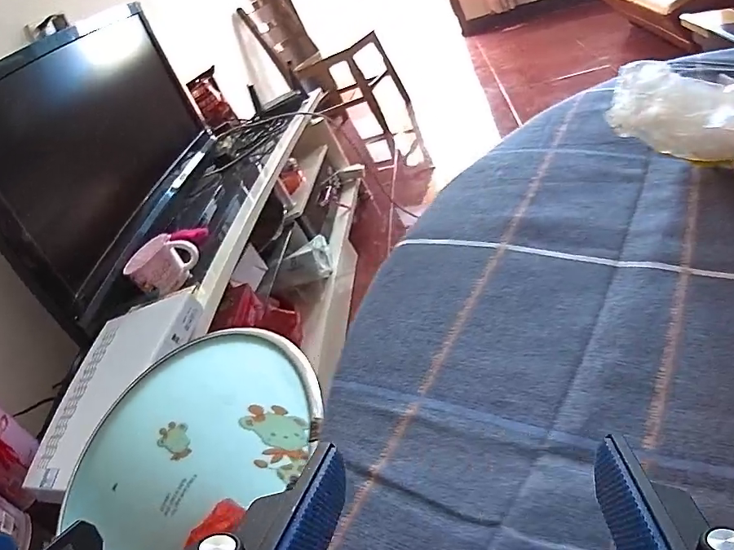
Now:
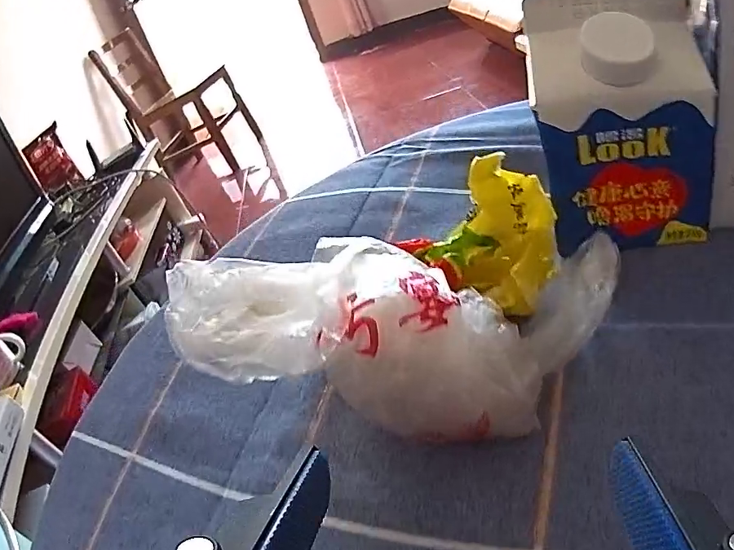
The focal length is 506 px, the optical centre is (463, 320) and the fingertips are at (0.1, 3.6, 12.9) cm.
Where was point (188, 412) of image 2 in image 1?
[560, 214]
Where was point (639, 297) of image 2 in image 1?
out of view
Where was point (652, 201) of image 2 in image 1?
out of view
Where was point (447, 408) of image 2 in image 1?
out of view
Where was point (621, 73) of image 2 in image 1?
out of view
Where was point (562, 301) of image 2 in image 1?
out of view
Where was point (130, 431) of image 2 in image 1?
[493, 230]
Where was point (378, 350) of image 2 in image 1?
out of view
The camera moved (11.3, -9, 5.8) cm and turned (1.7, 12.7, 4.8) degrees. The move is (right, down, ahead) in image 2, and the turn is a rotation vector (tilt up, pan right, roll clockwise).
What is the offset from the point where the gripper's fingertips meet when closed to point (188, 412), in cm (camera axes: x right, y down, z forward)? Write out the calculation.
In image 1: (560, 214)
Lens distortion: too large to triangulate
Depth by eye ~ 20.2 cm
Right of the camera ~ -12.5 cm
Down from the camera ~ 4.2 cm
Offset = (right, down, depth) - fingertips = (-12.5, 4.2, 20.2) - (0.1, 3.6, 12.9) = (-12.6, 0.6, 7.3) cm
Between the fingers? no
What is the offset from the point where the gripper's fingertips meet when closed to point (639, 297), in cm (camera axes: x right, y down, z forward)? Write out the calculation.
In image 1: out of view, so can't triangulate
Depth by eye ~ 19.8 cm
Right of the camera ~ 7.2 cm
Down from the camera ~ -1.0 cm
Offset = (right, down, depth) - fingertips = (7.2, -1.0, 19.8) - (0.1, 3.6, 12.9) = (7.1, -4.6, 6.9) cm
Between the fingers? no
